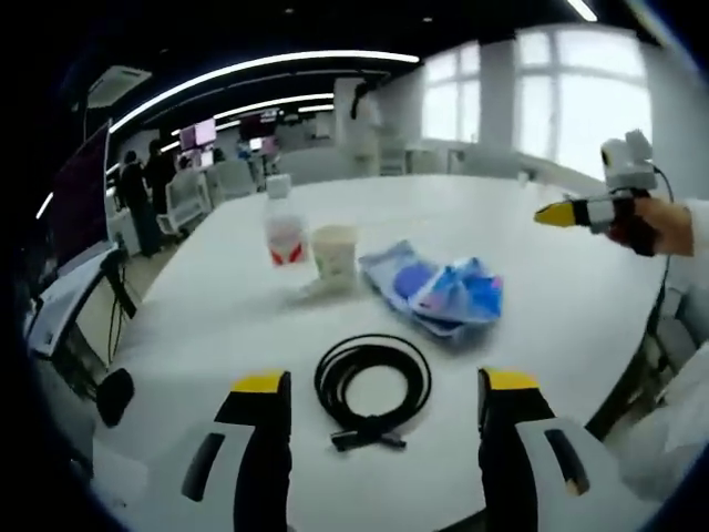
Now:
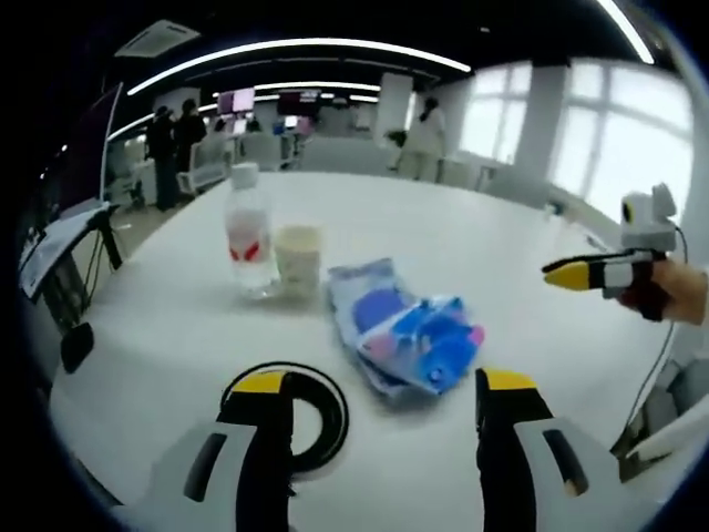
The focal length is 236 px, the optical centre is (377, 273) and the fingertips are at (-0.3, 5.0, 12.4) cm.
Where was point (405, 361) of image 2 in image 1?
[457, 307]
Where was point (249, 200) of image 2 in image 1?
[286, 206]
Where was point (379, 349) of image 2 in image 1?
[433, 304]
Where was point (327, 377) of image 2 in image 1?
[398, 339]
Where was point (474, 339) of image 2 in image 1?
[497, 286]
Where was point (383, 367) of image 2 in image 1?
[440, 317]
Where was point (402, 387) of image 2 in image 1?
[460, 327]
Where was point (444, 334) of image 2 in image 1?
[474, 285]
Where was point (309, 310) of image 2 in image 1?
[353, 296]
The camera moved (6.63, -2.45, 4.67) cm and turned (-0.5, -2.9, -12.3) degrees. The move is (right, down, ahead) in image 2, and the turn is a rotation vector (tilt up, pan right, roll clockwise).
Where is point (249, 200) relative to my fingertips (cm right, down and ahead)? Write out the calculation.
In image 1: (286, 206)
Lens distortion: too large to triangulate
Depth: about 22.8 cm
Right of the camera: about -14.4 cm
Down from the camera: about -8.2 cm
Offset = (right, down, depth) - fingertips = (-14.4, -8.2, 22.8) - (-0.3, 5.0, 12.4) = (-14.1, -13.2, 10.4) cm
Between the fingers? no
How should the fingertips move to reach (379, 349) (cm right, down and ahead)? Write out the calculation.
In image 1: (433, 304)
Lens distortion: small
Corrected for the turn = (433, 304) rotated by (0.5, 2.9, 12.3) degrees = (438, 315)
Shift in x = 438 - 379 = 59 px
Pixels from centre = 438 - 377 = 61 px
Depth = (focal length * move right - pixels from centre * move ahead) / shift = (236 * 6.63 - 61 * 4.67) / 59 = (1564.68 - 284.87) / 59 = 1279.81 / 59 = 21.7 cm
Right of the camera: about 0.2 cm
Down from the camera: about 7.3 cm
Offset = (right, down, depth) - fingertips = (0.2, 7.3, 21.7) - (-0.3, 5.0, 12.4) = (0.5, 2.3, 9.3) cm
Between the fingers? no
